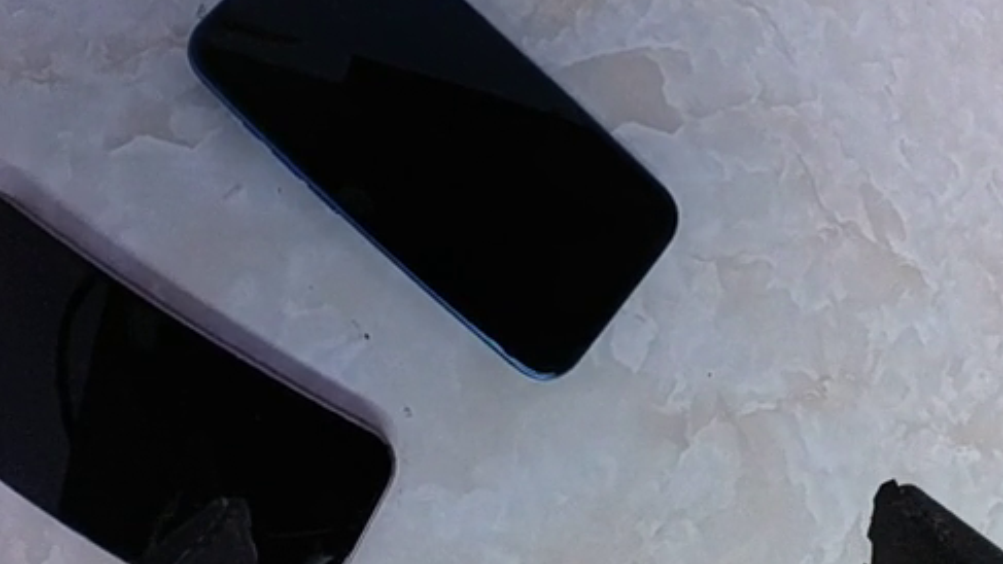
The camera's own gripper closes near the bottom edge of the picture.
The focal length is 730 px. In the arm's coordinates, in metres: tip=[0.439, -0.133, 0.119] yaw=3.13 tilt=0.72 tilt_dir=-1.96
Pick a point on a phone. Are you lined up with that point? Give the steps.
Phone: pixel (101, 406)
Where the gripper would land if lowered straight down: (441, 438)
Gap right in the image ≈ -0.096 m
Gap up in the image ≈ 0.007 m
Image right, in the arm's axes = (cos(yaw), sin(yaw)) = (cos(3.13), sin(3.13)) = (-1.000, 0.012)
Image up, in the arm's axes = (-sin(yaw), cos(yaw)) = (-0.012, -1.000)
Move = gap right × image right + gap up × image up = -0.096 × (-1.000, 0.012) + 0.007 × (-0.012, -1.000) = (0.096, -0.008) m
New position = tip + move = (0.439, -0.133) + (0.096, -0.008) = (0.535, -0.141) m
Length of the move = √(0.096² + (-0.008)²) = 0.096 m
Lined up (within 0.02 m)? 0.096 ≥ 0.02, so no
